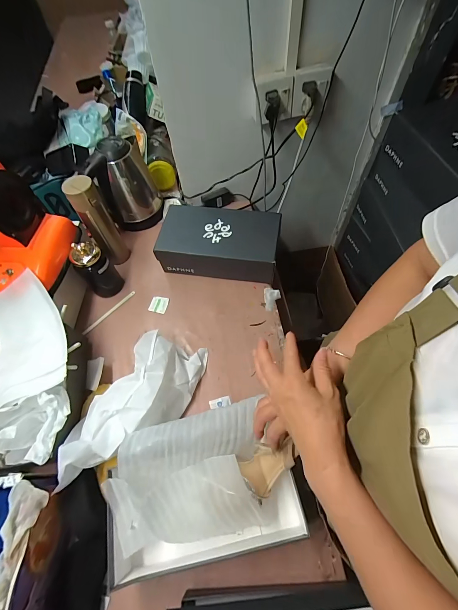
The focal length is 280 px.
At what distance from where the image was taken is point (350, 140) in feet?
2.730

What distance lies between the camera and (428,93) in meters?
0.702

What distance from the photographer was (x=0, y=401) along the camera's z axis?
0.487 metres

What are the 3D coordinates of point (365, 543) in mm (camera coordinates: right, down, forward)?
(119, 209, 247)

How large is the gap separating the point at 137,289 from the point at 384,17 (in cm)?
80.7

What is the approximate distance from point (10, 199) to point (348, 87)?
798 mm

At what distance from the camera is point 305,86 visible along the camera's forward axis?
0.638m

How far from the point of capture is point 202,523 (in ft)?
1.413

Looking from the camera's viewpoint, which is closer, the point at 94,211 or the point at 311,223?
the point at 94,211

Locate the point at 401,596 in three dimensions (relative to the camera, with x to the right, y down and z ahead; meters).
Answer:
(0.137, 0.232, 0.225)

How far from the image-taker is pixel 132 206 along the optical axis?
0.810 m

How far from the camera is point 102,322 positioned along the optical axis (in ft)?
2.282

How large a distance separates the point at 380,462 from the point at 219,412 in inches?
10.92

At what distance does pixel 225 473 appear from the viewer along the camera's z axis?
1.384ft

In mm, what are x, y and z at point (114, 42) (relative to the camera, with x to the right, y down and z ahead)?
(-527, -1214, 1307)

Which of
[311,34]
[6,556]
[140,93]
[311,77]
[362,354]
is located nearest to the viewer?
[362,354]

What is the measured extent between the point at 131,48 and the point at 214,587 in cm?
131.8

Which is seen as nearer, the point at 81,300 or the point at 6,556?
the point at 6,556

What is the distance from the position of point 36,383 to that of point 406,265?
0.608 m

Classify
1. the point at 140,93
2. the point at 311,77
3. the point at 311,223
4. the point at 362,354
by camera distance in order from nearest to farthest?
the point at 362,354 → the point at 311,77 → the point at 140,93 → the point at 311,223

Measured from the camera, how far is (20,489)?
40.6 centimetres

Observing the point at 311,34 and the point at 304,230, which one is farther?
the point at 304,230

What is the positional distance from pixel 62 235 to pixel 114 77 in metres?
0.734
